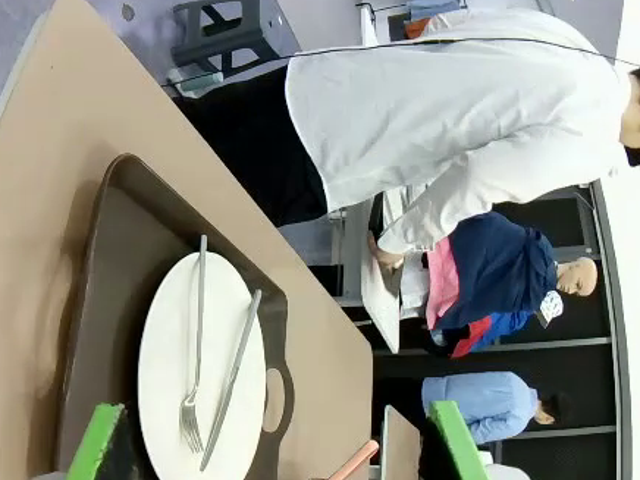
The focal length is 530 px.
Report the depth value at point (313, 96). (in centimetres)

102.5 centimetres

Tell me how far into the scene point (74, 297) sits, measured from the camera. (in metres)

0.363 metres

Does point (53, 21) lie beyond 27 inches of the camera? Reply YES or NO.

NO

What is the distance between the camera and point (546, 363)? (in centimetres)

456.6 centimetres

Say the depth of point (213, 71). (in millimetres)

2284 millimetres

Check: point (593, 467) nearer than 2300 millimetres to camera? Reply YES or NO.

NO

